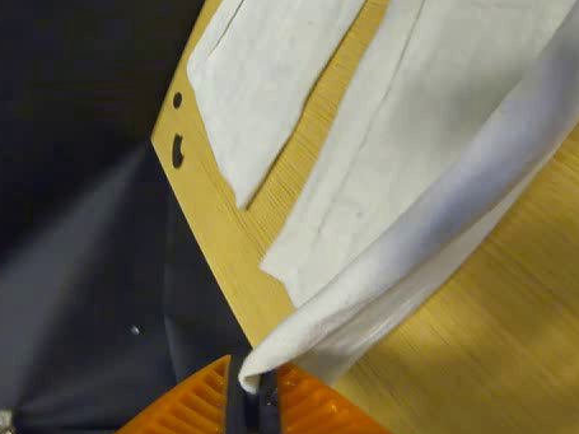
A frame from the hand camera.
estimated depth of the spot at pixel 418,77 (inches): 8.7
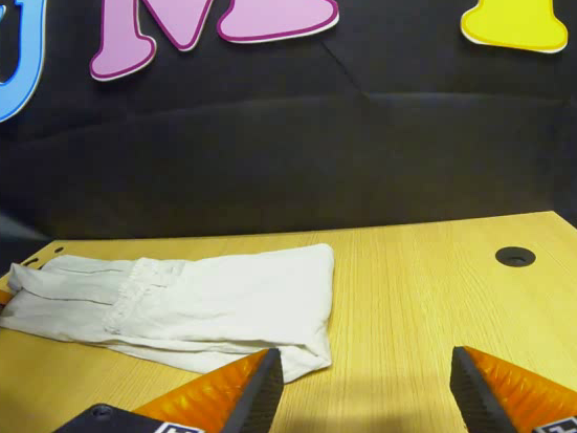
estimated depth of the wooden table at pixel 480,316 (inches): 11.2
